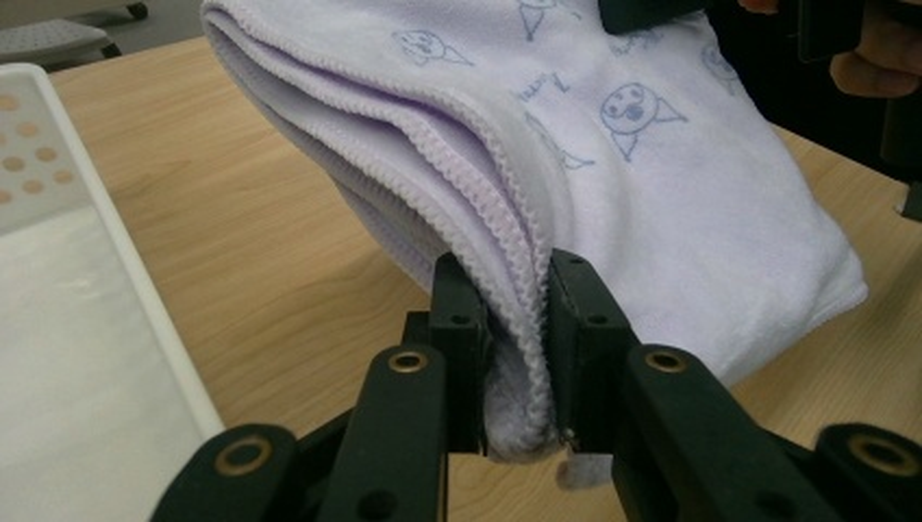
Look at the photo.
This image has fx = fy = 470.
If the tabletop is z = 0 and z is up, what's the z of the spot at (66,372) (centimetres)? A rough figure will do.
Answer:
0 centimetres
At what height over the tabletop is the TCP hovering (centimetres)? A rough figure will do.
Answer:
11 centimetres
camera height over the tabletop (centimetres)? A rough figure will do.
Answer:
20 centimetres
